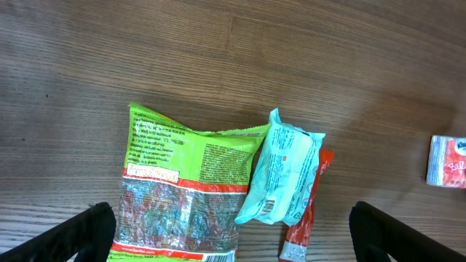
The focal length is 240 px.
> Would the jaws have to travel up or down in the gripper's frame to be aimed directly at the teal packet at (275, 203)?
down
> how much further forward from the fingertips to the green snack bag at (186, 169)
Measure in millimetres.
119
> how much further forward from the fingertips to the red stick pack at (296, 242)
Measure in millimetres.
125
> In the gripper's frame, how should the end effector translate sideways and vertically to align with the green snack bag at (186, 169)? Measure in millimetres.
45 left, 62 down
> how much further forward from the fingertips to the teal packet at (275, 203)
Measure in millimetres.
119
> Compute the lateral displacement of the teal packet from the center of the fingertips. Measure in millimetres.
44 right
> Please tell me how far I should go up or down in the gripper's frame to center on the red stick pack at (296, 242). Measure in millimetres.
172 down
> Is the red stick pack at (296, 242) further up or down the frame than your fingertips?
down
